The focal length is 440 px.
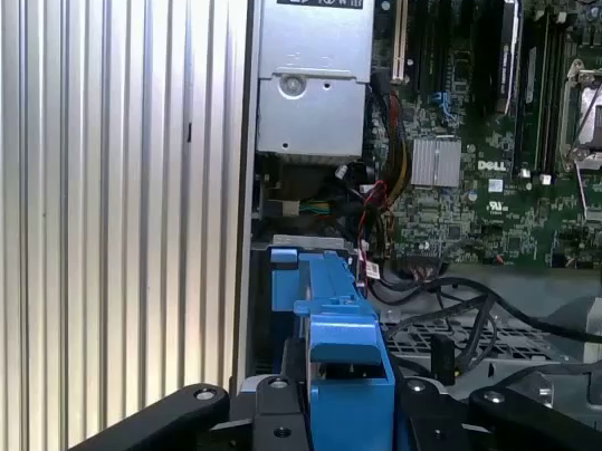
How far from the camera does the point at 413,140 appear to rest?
0.399 m

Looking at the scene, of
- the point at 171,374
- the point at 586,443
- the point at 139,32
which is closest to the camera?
the point at 586,443

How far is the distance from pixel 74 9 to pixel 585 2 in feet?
1.567

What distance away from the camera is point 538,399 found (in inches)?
11.12

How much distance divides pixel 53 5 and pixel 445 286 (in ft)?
1.529

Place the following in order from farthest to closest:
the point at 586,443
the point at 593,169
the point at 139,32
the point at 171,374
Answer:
1. the point at 171,374
2. the point at 139,32
3. the point at 593,169
4. the point at 586,443

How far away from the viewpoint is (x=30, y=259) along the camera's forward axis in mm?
438

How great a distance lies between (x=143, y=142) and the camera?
16.83 inches

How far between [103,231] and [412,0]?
1.204ft

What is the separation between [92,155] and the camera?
0.429 m

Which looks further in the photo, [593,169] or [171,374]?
[171,374]

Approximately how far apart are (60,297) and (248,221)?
11.36 inches

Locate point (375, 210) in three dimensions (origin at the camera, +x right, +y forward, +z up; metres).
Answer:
(0.061, 0.355, 0.012)

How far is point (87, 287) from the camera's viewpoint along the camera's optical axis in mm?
439

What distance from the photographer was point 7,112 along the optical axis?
16.76 inches

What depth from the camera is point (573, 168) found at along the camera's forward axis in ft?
1.318

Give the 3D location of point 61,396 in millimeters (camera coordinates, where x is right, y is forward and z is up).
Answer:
(-245, 449, -176)

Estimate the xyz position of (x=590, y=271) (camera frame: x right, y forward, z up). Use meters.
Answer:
(0.283, 0.424, -0.045)

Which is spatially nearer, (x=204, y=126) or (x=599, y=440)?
(x=599, y=440)

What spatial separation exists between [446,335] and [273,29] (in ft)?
0.966

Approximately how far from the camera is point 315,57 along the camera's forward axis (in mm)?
254

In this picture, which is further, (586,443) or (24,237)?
(24,237)

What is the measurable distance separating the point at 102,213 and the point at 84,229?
0.082ft
